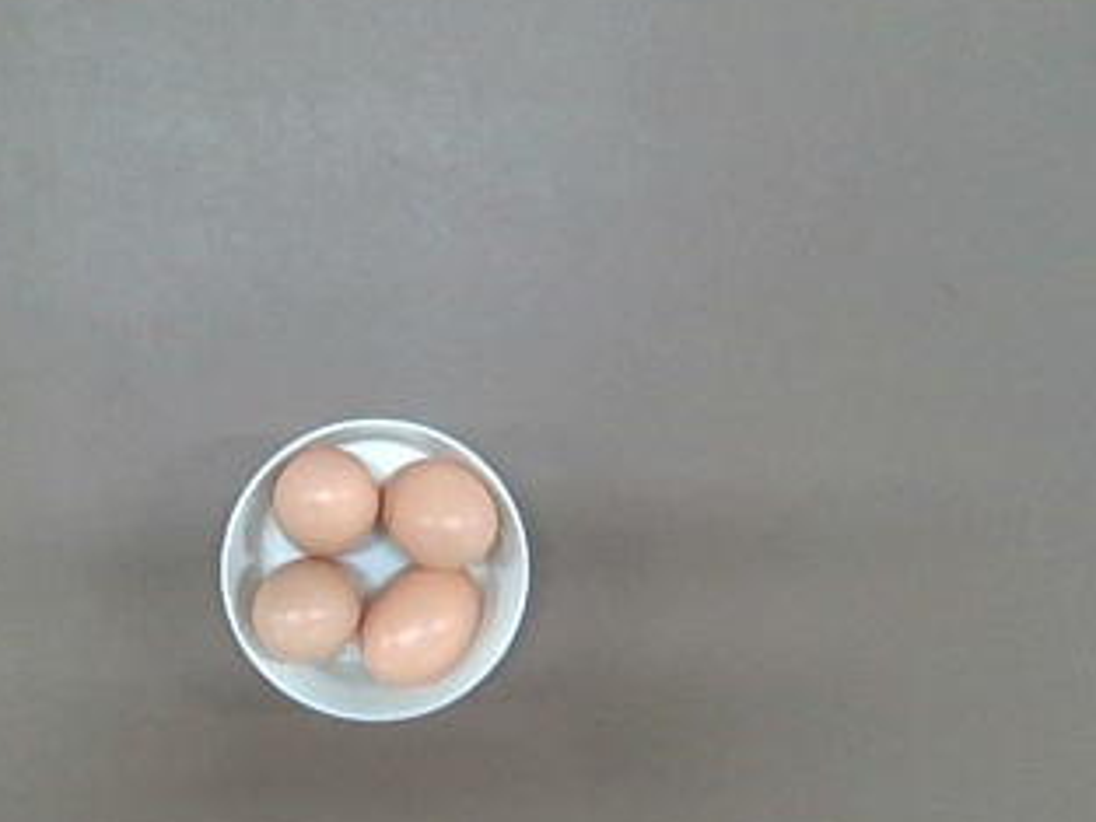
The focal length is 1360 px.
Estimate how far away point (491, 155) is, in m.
0.555
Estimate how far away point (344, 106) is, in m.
0.552
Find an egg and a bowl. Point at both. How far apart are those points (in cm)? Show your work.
Egg: pixel (421, 624), depth ≈ 52.6 cm
Bowl: pixel (337, 687), depth ≈ 54.1 cm
Offset across the image ≈ 4.3 cm
Depth offset = 54.1 - 52.6 = 1.5 cm
Distance = sqrt(offset across the image^2 + depth offset^2) = sqrt(4.3^2 + 1.5^2) = 4.6 cm
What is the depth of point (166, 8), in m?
0.545
